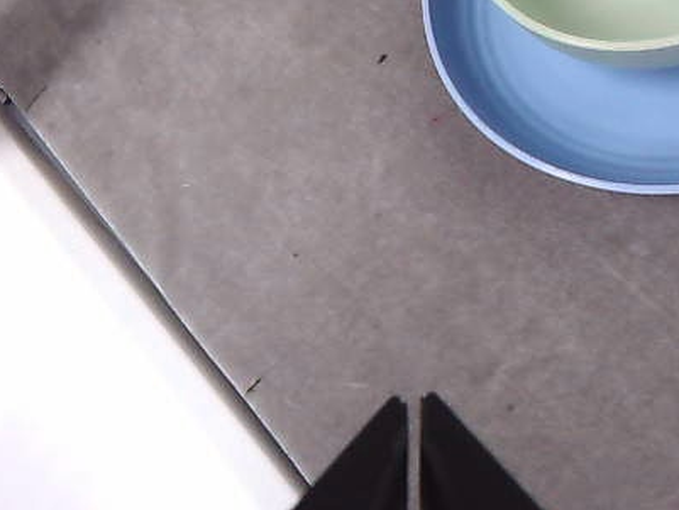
Say whether the spot at 24,410 is located less than 500 mm from the camera that shot this. Yes or no?
yes
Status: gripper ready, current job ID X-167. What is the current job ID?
The current job ID is X-167.
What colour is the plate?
The plate is blue.
Point 9,92 and point 97,263: which one is nearer to the camera? Answer in a sentence.
Of point 9,92 and point 97,263, nearest the camera position is point 97,263.
Which is nearer in depth, point 73,399 or point 537,139? Answer in a sentence.
Of point 73,399 and point 537,139, the camera is closer to point 537,139.
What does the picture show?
A dark gripper is over a greyish surface with marks on it, with a dish and a pale green bowl partly in view at the top right and a bright white area at the lower left.
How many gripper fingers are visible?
Two gripper fingers are visible.
